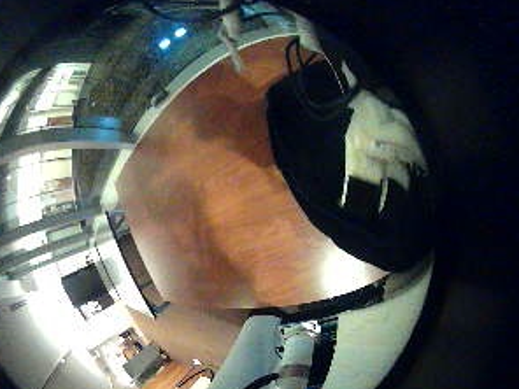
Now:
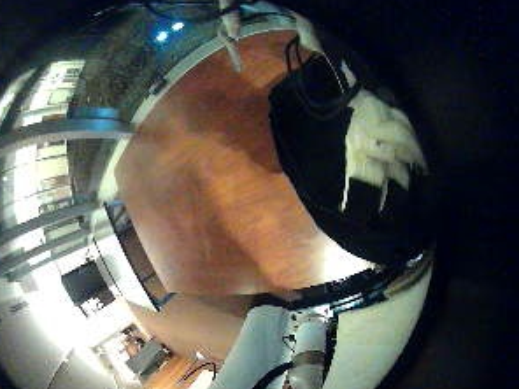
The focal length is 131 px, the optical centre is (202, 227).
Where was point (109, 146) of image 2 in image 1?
[112, 155]
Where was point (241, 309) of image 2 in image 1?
[239, 317]
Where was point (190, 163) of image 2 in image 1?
[191, 171]
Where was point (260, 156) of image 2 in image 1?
[260, 162]
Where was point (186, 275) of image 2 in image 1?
[184, 284]
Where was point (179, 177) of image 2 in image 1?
[179, 186]
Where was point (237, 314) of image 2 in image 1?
[235, 322]
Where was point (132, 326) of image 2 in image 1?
[130, 330]
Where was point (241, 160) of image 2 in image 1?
[241, 167]
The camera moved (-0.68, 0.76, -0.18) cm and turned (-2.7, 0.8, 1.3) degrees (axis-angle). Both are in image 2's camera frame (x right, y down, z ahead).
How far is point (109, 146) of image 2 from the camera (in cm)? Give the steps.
In image 1: (112, 155)
Lens distortion: too large to triangulate
Depth ≈ 98.7 cm
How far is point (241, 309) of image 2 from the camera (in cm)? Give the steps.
In image 1: (239, 317)
Lens distortion: too large to triangulate
Depth ≈ 136.2 cm
